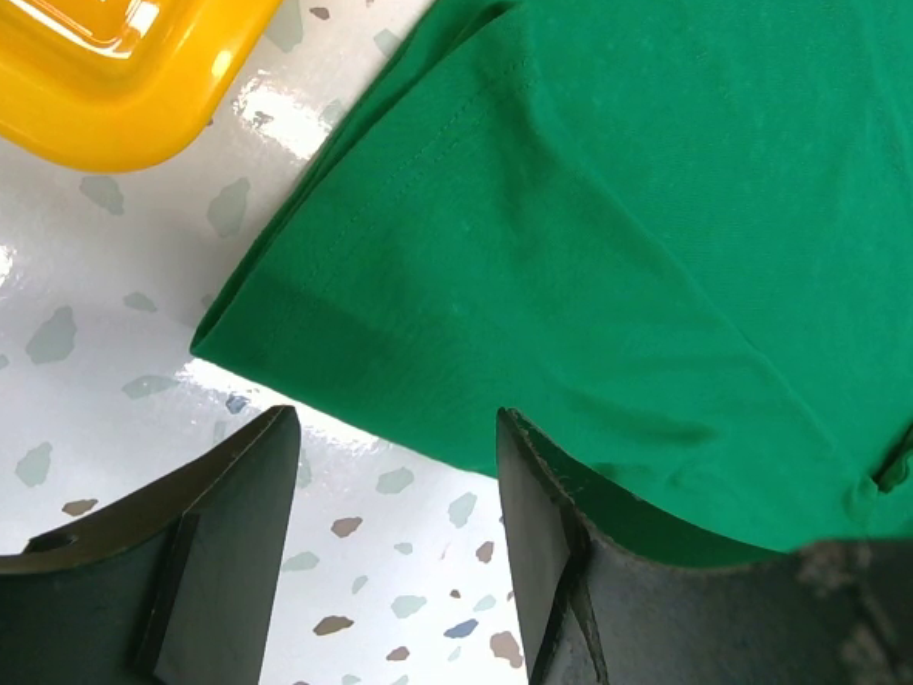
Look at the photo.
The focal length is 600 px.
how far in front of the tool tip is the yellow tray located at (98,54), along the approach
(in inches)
2in
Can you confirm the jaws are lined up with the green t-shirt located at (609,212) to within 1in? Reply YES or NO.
NO
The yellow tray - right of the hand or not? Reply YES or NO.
NO
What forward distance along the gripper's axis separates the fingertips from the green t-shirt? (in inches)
4in
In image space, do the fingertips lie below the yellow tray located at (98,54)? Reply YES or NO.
YES
